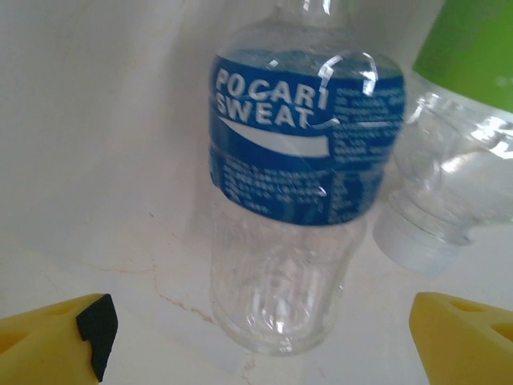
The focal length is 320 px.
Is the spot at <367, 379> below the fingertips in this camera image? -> yes
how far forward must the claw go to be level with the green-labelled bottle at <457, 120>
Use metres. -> 0.061
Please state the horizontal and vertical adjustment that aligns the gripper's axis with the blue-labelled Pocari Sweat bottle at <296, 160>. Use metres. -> right: 0.009, up: 0.042
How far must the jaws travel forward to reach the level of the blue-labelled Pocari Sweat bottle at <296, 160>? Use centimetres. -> 1.4
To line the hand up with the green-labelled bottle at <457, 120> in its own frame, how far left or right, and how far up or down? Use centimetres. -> right: 8.1, up: 4.3
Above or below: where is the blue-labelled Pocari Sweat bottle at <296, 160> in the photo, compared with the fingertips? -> above
